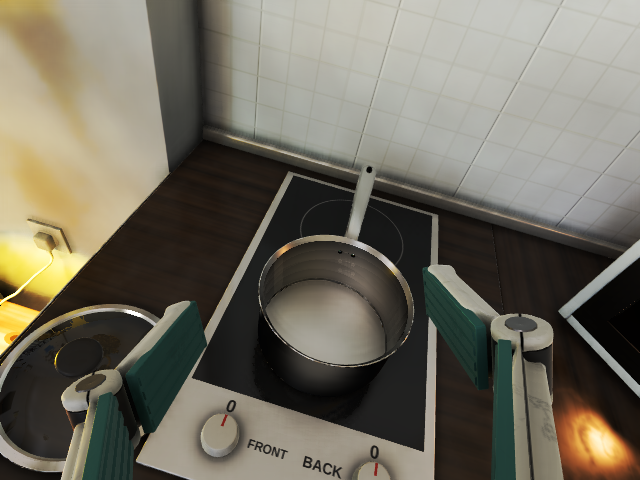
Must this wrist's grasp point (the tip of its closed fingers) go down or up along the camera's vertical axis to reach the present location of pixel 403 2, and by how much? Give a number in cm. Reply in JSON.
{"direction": "up", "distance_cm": 36.6}

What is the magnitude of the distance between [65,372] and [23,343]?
99 mm

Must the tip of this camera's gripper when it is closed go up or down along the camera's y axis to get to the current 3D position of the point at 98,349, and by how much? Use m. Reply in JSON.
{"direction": "down", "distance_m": 0.074}

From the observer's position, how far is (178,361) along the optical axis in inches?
6.01

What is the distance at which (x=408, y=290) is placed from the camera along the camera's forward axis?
1.462ft

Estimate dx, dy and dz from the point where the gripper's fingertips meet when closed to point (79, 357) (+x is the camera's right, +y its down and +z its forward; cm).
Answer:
(-23.0, 7.9, 19.6)

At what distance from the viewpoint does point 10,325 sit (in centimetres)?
79.8

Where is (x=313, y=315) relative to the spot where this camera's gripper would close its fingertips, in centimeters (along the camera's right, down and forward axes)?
(-0.5, 6.6, 33.2)

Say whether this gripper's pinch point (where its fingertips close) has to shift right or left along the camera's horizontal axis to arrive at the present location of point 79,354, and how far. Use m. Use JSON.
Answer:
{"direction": "left", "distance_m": 0.231}

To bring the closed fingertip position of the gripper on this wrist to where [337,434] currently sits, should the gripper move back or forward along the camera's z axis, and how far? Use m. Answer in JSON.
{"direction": "forward", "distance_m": 0.240}

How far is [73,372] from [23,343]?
0.104 meters

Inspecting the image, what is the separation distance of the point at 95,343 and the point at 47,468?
0.111 metres

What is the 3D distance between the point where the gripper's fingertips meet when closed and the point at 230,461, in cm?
28.9

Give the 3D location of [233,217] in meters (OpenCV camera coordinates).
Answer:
(-0.141, -0.037, 0.613)

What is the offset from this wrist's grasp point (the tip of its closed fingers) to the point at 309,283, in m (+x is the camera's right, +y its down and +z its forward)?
(-0.011, 0.027, 0.367)

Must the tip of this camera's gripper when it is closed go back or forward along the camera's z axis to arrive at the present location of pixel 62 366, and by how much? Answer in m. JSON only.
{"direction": "forward", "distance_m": 0.189}

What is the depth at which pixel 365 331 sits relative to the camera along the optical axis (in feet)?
1.634

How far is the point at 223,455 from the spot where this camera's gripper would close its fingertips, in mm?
288

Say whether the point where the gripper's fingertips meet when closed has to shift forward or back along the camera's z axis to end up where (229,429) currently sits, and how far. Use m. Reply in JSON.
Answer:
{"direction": "forward", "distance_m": 0.208}

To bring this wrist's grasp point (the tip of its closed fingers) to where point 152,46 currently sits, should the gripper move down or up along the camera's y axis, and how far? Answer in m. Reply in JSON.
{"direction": "up", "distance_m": 0.298}
